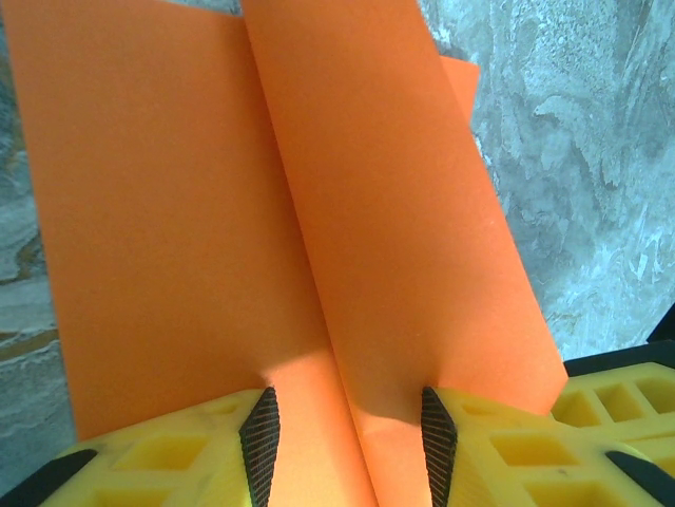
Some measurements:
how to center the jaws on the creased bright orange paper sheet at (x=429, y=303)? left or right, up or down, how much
Right 0.6 inches and up 1.0 inches
